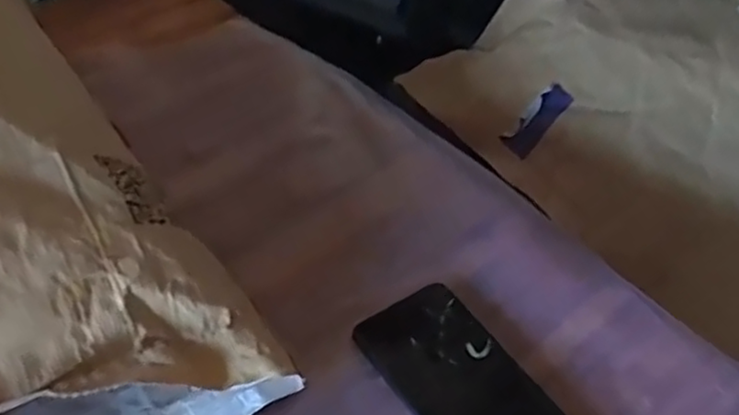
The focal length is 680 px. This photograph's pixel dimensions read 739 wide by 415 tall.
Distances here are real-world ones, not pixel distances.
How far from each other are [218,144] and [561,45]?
409mm

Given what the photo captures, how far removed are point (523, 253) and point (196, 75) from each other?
333mm

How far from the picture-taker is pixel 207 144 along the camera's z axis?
58.4 centimetres

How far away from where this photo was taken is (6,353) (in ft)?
1.160

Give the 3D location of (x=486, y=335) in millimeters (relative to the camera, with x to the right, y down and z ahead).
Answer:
(78, 85, 438)

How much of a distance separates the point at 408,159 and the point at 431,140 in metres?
0.036

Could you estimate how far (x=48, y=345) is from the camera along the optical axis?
36.0cm

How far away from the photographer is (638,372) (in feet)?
1.369

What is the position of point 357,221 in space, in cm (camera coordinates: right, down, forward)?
(-0.7, 1.2, 53.0)

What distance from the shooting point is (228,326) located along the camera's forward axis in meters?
0.396

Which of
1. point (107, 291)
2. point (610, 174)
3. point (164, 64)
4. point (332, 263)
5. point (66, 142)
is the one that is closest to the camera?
point (107, 291)

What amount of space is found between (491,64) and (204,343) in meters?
0.510

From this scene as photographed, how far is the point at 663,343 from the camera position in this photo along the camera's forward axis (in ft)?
1.403

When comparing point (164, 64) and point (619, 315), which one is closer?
point (619, 315)

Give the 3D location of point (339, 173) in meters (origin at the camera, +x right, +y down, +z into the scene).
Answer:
(-0.022, -0.026, 0.559)

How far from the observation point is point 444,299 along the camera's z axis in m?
0.462

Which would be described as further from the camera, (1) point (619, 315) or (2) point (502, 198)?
(2) point (502, 198)

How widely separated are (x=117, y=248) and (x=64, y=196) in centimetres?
3.9

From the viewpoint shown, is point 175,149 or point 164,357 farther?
point 175,149

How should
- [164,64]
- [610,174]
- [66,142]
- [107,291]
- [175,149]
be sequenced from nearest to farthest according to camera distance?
[107,291], [66,142], [175,149], [164,64], [610,174]

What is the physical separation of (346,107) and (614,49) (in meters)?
0.353

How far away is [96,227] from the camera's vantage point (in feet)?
1.279

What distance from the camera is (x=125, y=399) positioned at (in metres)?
0.423
